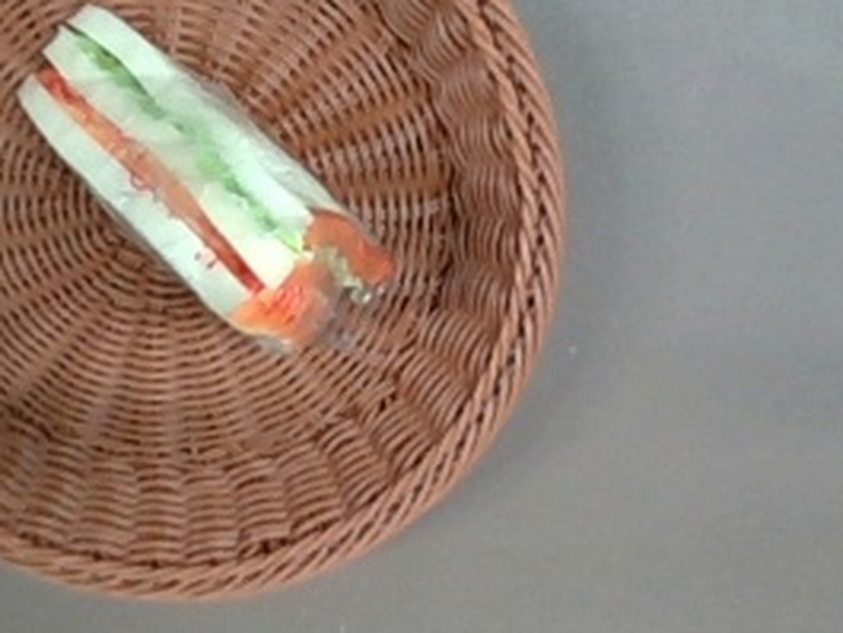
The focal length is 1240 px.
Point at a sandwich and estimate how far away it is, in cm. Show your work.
Pixel: (198, 170)
Endpoints: (143, 240), (253, 125)
Apparent size = sqrt((253 - 143)^2 + (240 - 125)^2) = 159 px
Actual size ≈ 5.1 cm
Distance from the camera = focal length * actual size / apparent size = 1240 * 5.1 / 159 = 39.8 cm
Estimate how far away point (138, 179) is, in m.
0.406
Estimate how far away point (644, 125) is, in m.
0.483
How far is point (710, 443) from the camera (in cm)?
51.3
